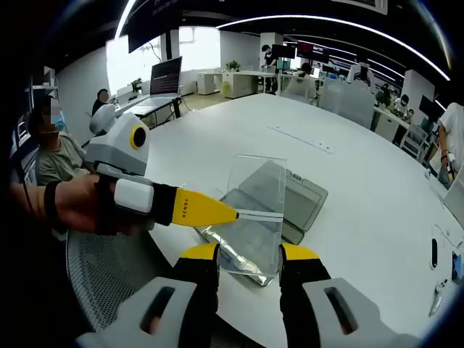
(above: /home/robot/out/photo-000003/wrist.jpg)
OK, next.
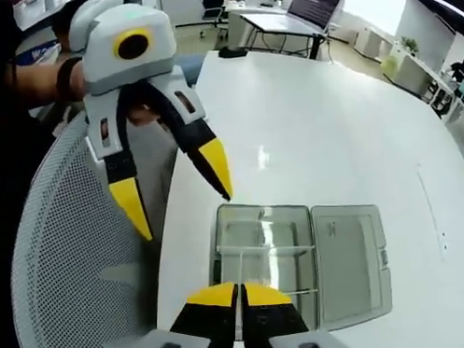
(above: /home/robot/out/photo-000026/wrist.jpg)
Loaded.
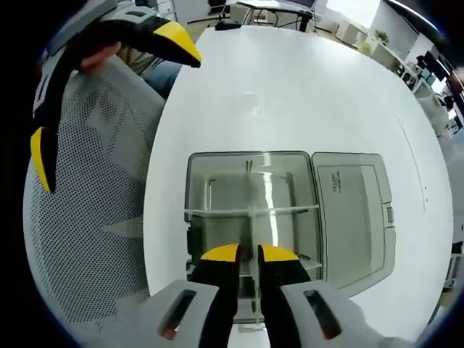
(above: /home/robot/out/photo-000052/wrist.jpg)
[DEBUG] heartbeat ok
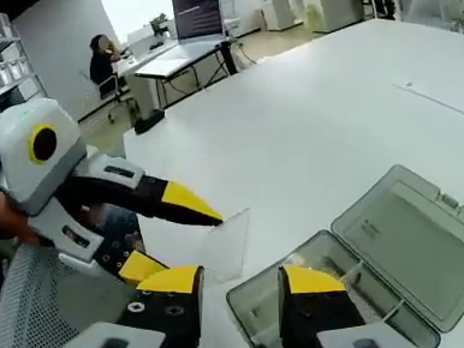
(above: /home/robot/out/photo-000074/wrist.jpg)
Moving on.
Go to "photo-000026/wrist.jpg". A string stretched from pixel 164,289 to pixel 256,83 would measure 505 millimetres.
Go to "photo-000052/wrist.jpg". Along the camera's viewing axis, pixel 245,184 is 177 millimetres out.
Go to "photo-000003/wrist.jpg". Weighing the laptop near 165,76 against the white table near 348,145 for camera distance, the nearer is the white table.
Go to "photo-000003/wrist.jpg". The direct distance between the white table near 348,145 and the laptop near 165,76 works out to 1058 millimetres.
